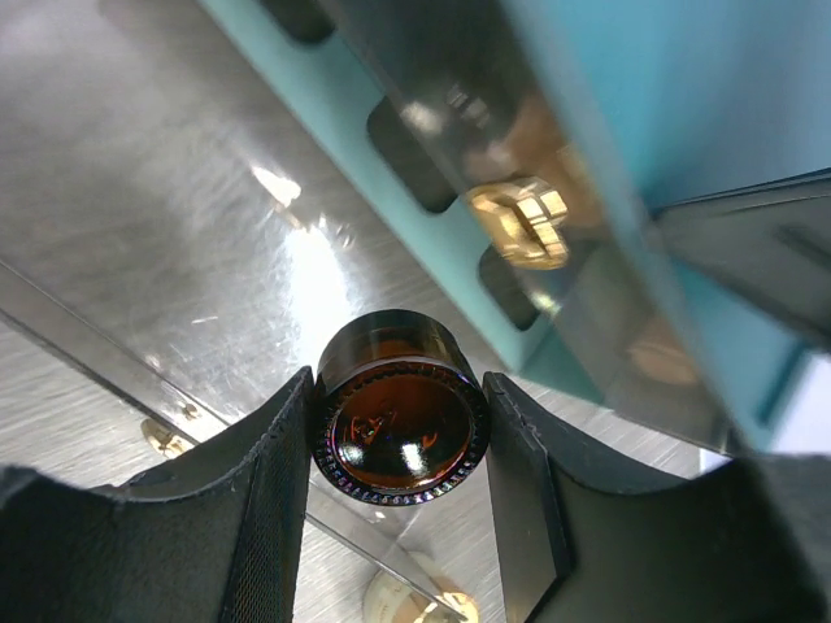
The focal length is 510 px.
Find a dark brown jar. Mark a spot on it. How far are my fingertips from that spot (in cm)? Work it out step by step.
Where the fingertips would meet: at (405, 376), depth ≈ 14.9 cm
Dark brown jar: at (403, 425), depth ≈ 12.8 cm
Ahead = object depth - fingertip depth = 12.8 - 14.9 = -2.1 cm
Right of the fingertips ≈ 0.0 cm
Down from the fingertips ≈ 0.9 cm
Distance = √(ahead² + right² + down²) = √((-2.1)² + 0.0² + 0.9²) = 2.3 cm
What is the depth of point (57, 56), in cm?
19.2
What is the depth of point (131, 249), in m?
0.216
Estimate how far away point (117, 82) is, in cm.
20.4
